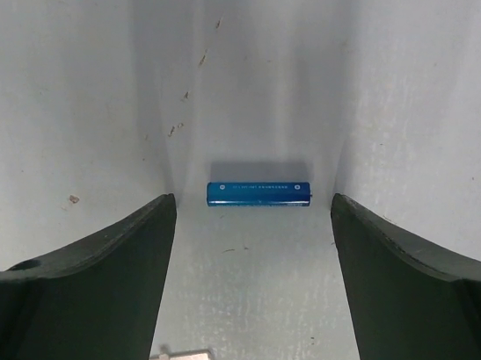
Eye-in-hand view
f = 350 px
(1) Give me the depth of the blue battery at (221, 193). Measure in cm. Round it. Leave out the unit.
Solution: 15
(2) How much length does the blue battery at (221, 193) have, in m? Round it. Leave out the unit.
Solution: 0.04
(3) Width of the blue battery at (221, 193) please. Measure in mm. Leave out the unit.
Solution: 10
